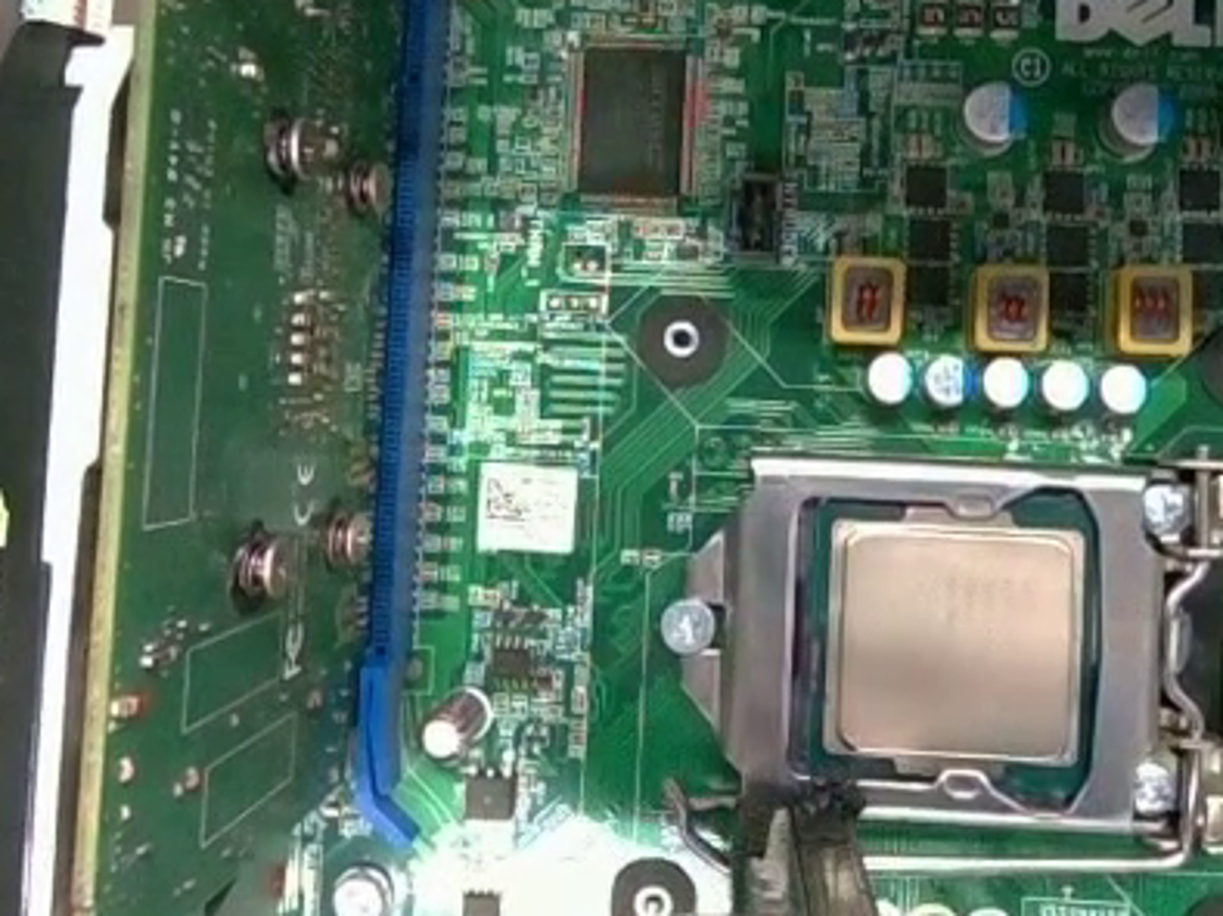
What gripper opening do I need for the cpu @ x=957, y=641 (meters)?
0.032 m
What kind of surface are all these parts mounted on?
A green circuit board
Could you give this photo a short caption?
Close-up inside a Dell computer
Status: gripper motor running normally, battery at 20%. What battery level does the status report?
The battery is at 20%.
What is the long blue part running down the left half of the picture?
An expansion card slot
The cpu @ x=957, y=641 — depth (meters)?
0.157 m
